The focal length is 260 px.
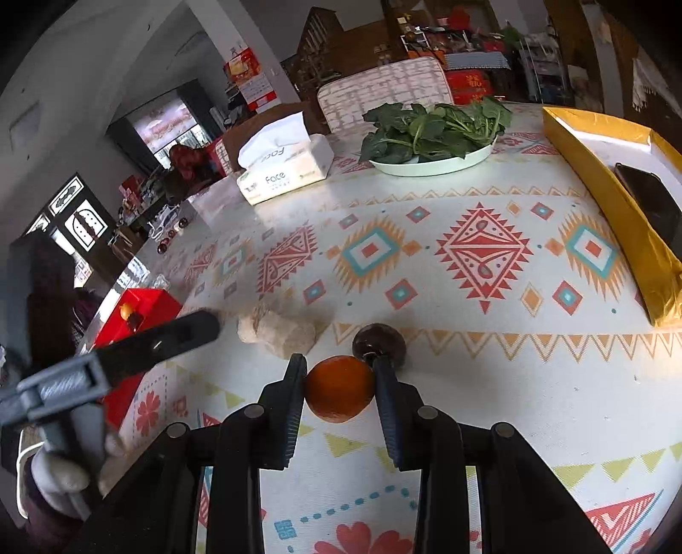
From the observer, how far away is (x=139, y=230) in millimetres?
3428

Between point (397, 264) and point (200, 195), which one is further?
point (200, 195)

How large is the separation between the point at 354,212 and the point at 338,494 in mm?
242

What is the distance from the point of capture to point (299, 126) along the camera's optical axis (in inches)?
12.51

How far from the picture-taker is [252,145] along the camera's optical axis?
13.72 inches

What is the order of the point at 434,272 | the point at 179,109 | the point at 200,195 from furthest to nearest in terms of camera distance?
the point at 179,109 > the point at 200,195 > the point at 434,272

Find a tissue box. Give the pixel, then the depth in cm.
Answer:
[286, 171], 34.0 cm

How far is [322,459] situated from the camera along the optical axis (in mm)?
120

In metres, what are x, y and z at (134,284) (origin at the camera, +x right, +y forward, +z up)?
(-0.505, 0.509, 0.025)

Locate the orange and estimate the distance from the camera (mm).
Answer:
(339, 389), 102 mm

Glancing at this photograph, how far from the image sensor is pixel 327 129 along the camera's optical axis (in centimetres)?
76.2

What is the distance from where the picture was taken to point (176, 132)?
435.5cm

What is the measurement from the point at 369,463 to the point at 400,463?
0.191 feet

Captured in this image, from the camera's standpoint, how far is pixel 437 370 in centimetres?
12.8

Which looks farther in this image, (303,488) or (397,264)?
(397,264)

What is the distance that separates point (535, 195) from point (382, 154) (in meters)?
0.172

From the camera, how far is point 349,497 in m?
0.101

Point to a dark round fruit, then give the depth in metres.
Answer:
(380, 341), 0.134 metres

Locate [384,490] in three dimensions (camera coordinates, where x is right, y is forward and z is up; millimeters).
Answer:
(23, 98, -94)

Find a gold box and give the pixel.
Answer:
(630, 212)

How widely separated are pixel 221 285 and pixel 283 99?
2.593 metres

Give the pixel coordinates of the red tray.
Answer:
[140,310]
